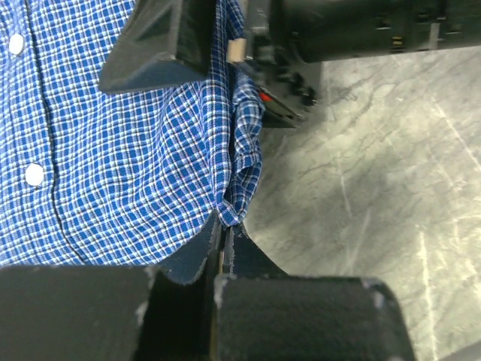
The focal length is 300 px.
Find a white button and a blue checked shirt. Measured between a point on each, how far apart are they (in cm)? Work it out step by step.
White button: at (34, 173), depth ~ 18.7 cm
Blue checked shirt: at (110, 180), depth ~ 16.7 cm
Offset across the image ~ 5.8 cm
Depth offset = 18.7 - 16.7 = 2.0 cm
Distance = sqrt(offset across the image**2 + depth offset**2) = sqrt(5.8**2 + 2.0**2) = 6.1 cm
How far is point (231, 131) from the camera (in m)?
0.133
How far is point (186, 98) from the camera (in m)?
0.148
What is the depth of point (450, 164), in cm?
20.9
